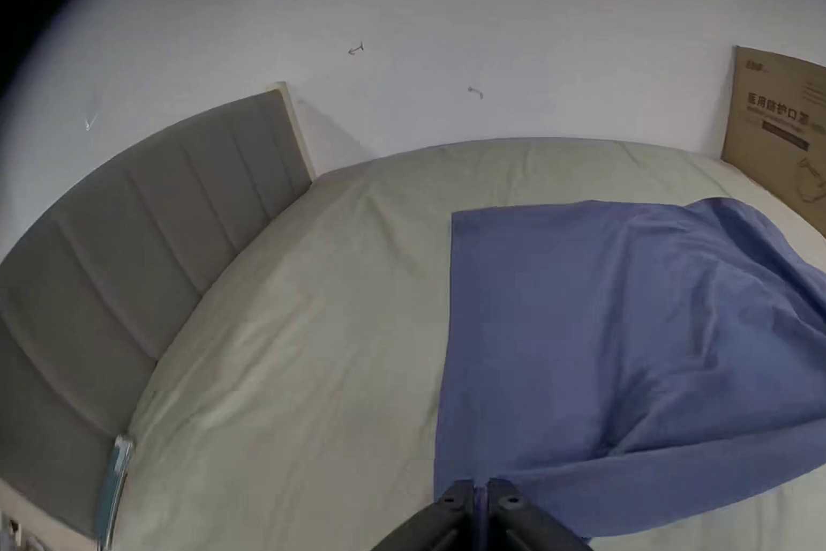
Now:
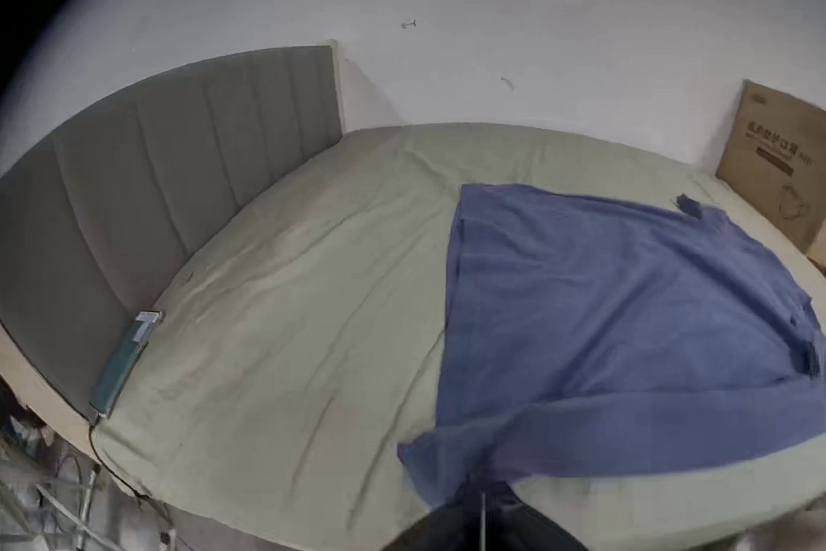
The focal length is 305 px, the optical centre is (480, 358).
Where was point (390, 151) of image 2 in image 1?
[353, 198]
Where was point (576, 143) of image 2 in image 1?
[564, 148]
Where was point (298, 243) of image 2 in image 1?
[243, 354]
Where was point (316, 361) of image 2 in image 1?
[265, 545]
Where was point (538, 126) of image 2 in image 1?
[519, 135]
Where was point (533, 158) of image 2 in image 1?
[516, 178]
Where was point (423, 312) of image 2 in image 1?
[376, 474]
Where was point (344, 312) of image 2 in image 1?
[286, 473]
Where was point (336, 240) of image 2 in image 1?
[279, 348]
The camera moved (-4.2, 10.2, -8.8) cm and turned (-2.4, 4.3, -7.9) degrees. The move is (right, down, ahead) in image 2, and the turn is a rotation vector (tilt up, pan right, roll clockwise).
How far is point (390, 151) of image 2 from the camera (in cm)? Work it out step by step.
Same point in image 1: (353, 198)
Lens distortion: too large to triangulate
Estimated depth ~ 60.7 cm
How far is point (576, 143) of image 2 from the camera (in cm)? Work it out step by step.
Same point in image 1: (564, 148)
Lens distortion: too large to triangulate
Estimated depth ~ 74.4 cm
